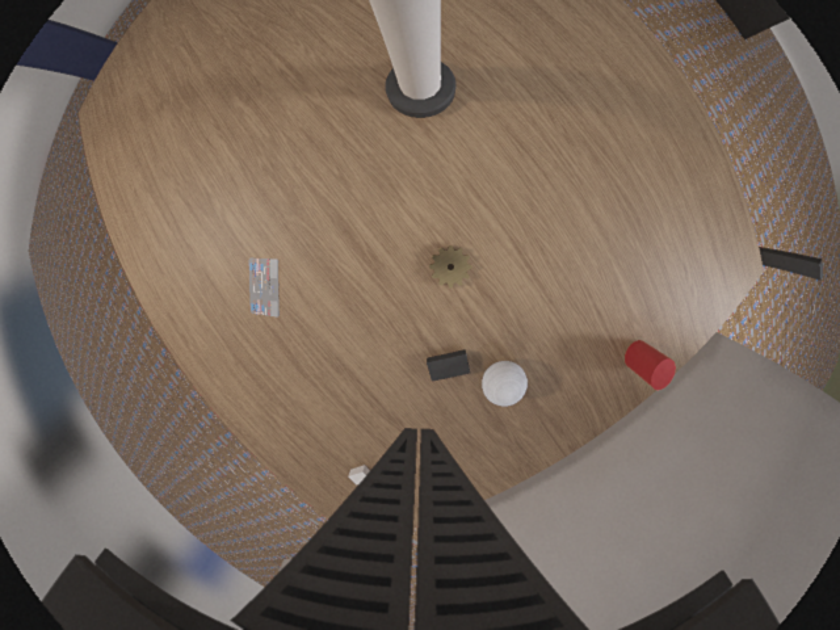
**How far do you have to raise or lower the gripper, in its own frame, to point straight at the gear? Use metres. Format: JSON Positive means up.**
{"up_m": 0.017}

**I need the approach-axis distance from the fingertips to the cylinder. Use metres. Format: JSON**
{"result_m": 0.217}

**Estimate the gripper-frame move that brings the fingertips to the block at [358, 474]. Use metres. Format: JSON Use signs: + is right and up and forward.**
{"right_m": -0.111, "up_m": -0.327, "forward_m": 0.285}

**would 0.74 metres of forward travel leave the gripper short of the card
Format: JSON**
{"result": false}

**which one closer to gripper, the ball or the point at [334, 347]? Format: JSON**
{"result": "ball"}

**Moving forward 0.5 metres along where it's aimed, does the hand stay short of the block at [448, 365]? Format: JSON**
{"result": false}

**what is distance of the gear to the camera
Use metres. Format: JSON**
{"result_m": 0.360}

